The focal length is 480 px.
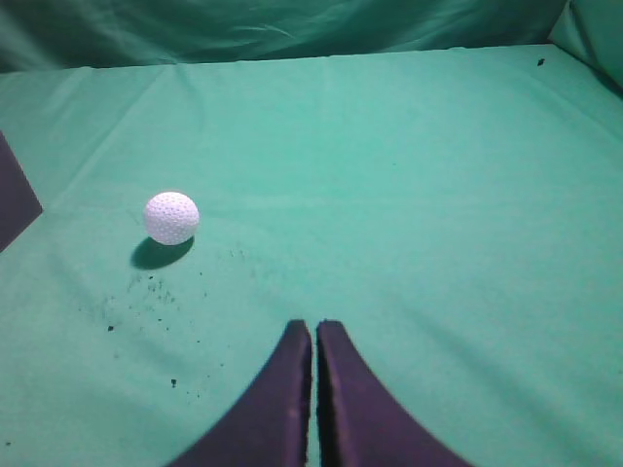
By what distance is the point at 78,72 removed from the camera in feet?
2.291

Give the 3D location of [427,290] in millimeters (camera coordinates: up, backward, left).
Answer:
(-47, -302, -72)

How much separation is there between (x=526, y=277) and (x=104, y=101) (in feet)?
1.728

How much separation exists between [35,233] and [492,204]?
361mm

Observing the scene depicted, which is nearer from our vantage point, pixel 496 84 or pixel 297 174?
pixel 297 174

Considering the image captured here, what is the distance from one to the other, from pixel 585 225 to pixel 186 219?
0.280 m

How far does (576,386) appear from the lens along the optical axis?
9.54 inches

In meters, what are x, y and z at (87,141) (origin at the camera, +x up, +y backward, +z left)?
(0.080, -0.515, 0.243)

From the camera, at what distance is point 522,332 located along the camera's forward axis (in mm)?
271

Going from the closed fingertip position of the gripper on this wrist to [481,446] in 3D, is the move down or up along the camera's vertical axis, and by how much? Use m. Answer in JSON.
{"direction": "down", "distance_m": 0.082}

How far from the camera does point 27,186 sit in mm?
396

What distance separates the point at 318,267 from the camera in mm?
327

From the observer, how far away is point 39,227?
0.396 metres

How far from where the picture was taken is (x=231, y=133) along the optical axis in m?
0.496

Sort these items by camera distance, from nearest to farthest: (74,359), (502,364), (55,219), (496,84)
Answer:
(502,364)
(74,359)
(55,219)
(496,84)

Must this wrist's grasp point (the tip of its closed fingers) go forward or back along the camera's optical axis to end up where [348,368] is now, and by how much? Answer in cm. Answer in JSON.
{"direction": "back", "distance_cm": 3.3}

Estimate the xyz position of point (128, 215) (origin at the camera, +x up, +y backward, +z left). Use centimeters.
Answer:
(0.0, -39.8, 15.3)

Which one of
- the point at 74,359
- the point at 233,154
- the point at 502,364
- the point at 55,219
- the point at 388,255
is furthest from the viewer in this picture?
the point at 233,154

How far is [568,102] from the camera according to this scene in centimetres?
47.5

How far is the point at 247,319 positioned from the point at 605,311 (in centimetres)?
21.0

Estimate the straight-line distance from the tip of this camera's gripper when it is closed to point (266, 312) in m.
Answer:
0.184

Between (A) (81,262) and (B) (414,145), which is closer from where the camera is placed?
(A) (81,262)

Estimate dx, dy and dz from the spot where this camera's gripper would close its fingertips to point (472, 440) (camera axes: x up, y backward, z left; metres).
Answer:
(-0.080, -0.105, -0.076)

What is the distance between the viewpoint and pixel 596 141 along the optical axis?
1.364ft

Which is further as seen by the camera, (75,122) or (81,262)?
(75,122)

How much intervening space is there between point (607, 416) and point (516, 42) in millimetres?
514

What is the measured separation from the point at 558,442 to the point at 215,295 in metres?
0.207
